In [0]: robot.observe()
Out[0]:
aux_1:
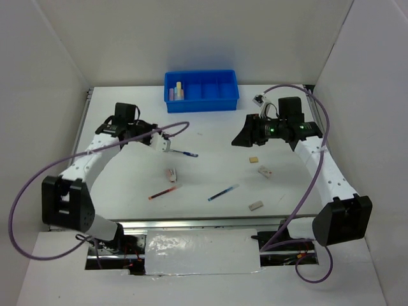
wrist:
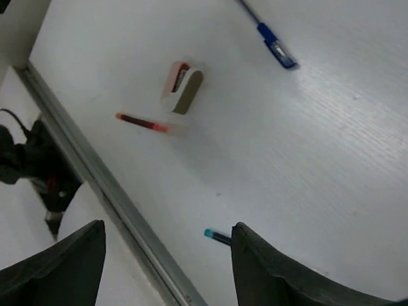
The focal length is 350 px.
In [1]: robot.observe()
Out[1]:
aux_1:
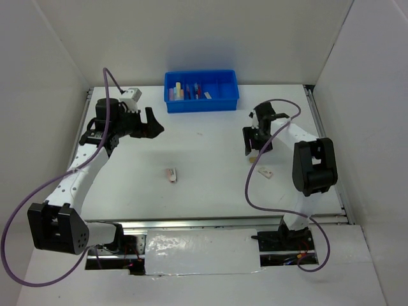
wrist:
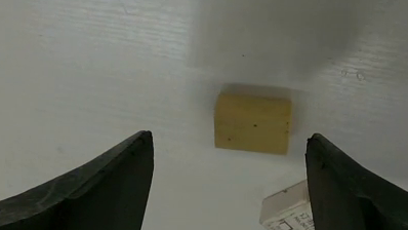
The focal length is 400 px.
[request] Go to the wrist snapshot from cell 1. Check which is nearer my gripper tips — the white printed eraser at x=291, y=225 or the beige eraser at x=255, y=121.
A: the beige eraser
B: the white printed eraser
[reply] A: the beige eraser
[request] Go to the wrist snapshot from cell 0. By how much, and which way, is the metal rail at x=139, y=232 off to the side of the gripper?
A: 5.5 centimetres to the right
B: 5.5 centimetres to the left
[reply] B: 5.5 centimetres to the left
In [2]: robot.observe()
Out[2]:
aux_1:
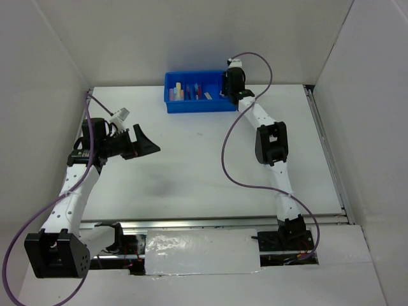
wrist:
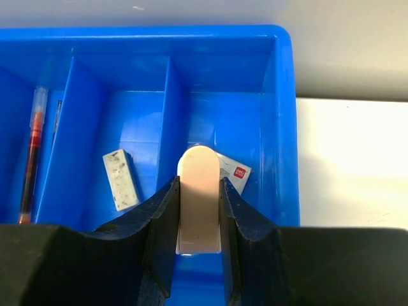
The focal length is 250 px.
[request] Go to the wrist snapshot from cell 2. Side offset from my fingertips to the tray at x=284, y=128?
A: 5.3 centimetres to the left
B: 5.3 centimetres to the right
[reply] B: 5.3 centimetres to the right
